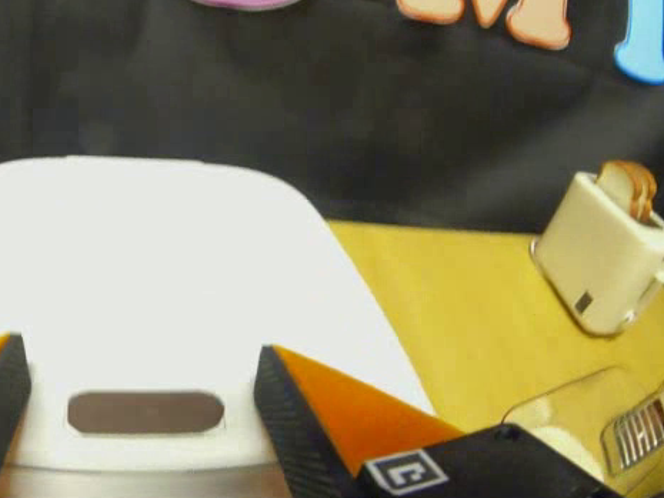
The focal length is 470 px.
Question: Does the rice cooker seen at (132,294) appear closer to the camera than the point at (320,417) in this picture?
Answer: no

